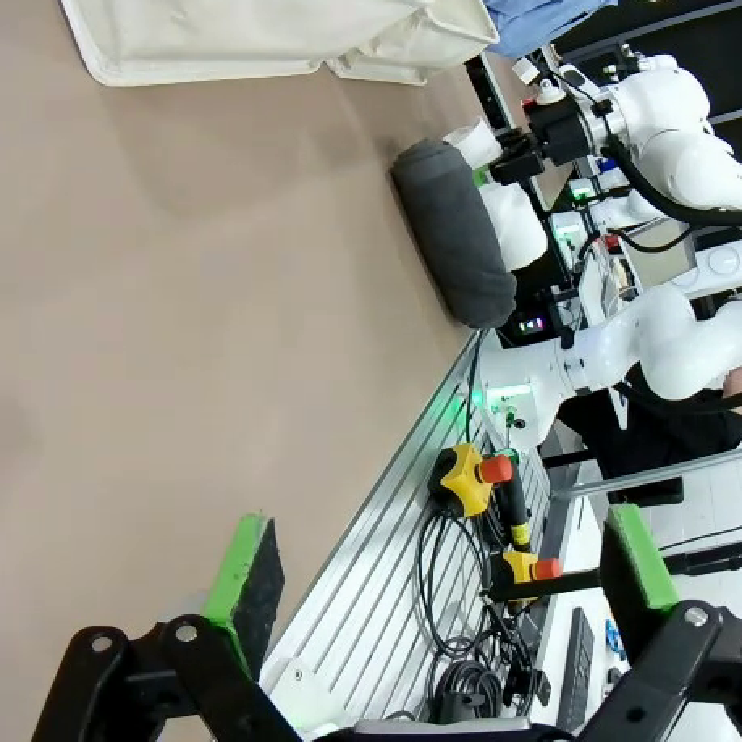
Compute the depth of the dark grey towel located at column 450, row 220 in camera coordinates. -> About 585 millimeters
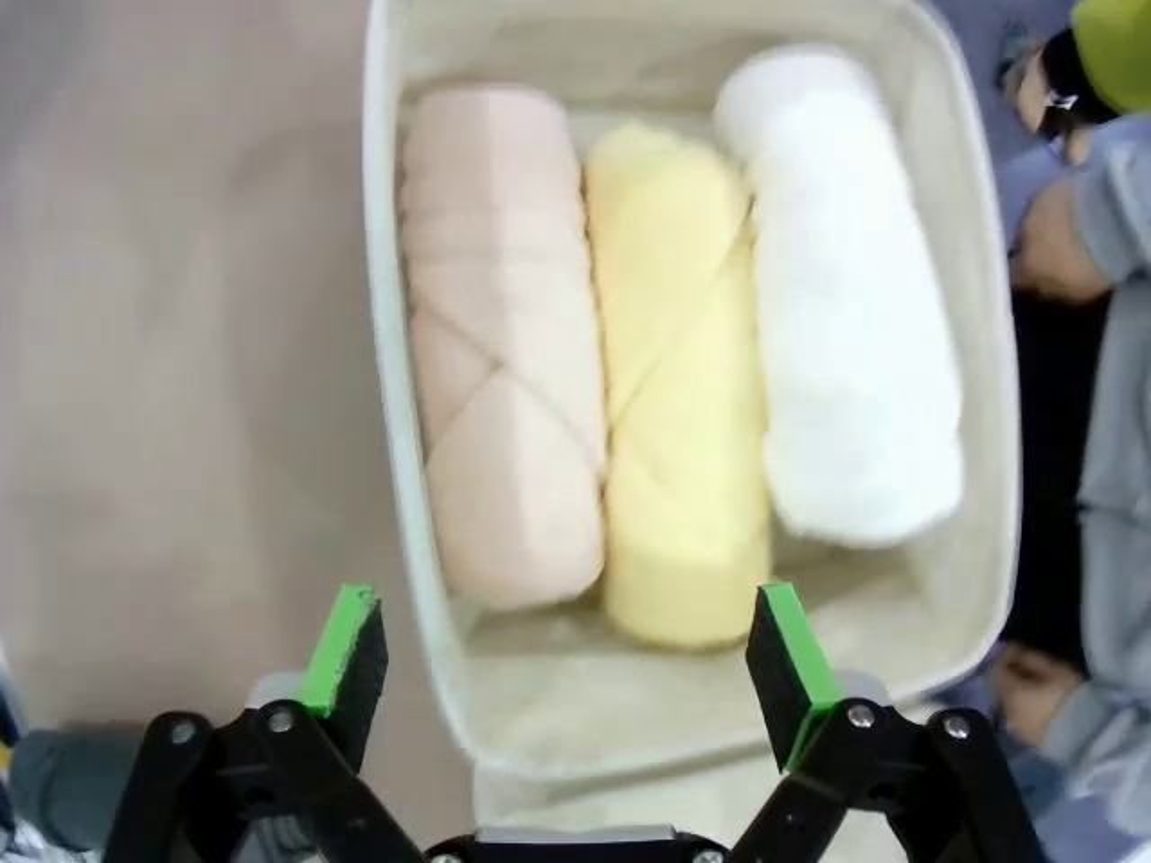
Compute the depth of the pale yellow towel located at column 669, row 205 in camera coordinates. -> About 244 millimeters
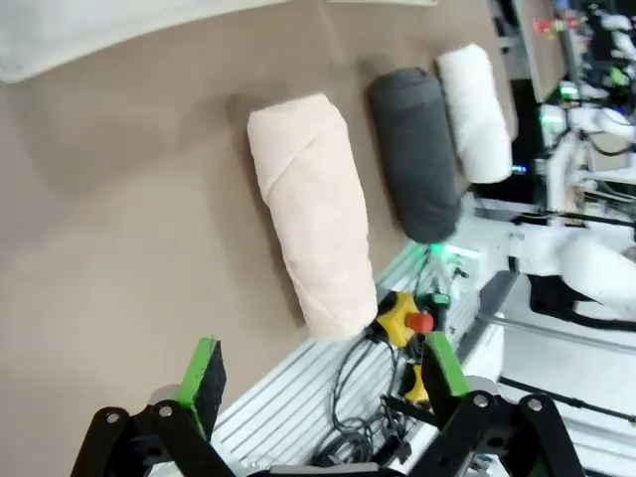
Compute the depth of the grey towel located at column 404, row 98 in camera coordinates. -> About 349 millimeters
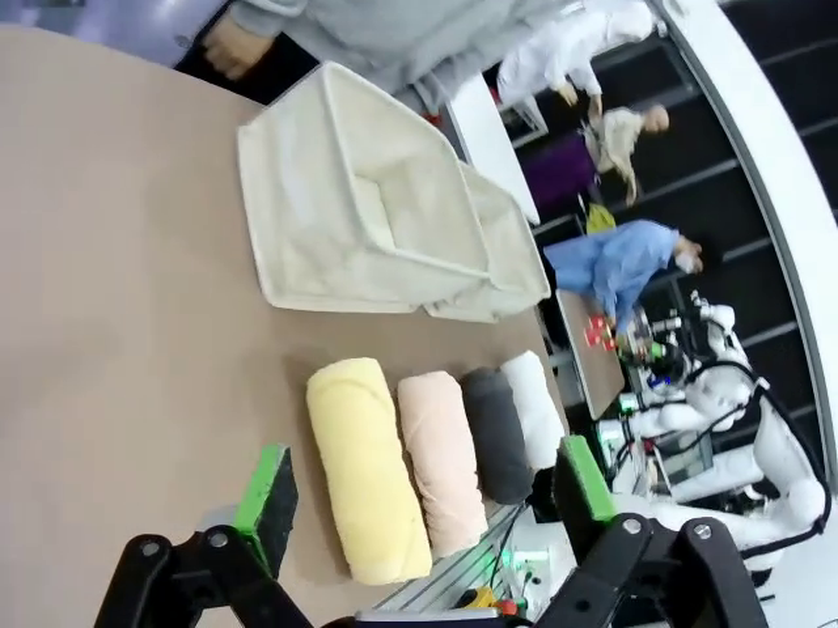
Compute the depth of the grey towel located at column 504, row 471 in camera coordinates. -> About 659 millimeters
